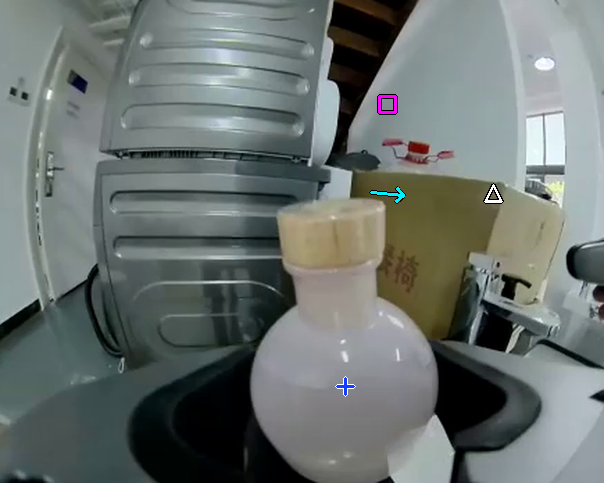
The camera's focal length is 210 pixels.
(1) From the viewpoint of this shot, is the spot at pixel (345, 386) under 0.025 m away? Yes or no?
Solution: No.
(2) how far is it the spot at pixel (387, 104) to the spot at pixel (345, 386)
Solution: Approximately 1.901 m.
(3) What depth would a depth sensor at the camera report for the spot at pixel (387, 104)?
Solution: Approximately 1.421 m.
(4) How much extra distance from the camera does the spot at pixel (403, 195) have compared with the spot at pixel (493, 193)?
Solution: Approximately 0.204 m.
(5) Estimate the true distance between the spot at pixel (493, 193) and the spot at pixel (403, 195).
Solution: Approximately 0.219 m.
